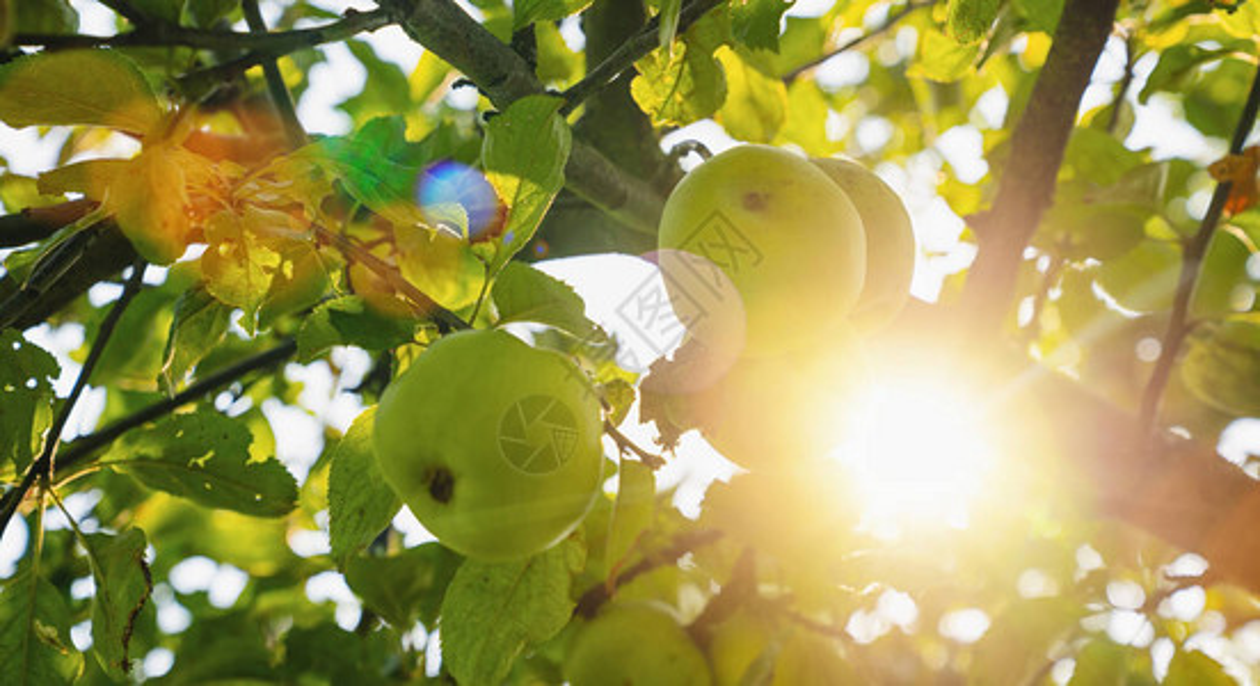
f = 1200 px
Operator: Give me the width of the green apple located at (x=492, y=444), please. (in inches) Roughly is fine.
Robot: Roughly 3 inches.
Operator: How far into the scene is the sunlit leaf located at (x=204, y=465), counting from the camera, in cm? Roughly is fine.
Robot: I'd say 46 centimeters.
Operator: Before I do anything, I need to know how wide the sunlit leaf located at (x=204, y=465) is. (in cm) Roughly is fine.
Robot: Around 3 centimeters, I'd say.
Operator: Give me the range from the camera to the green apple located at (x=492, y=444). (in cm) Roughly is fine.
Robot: The green apple located at (x=492, y=444) sits about 34 centimeters away.
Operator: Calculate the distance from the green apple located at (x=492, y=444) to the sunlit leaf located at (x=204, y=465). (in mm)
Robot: Just about 169 millimeters.
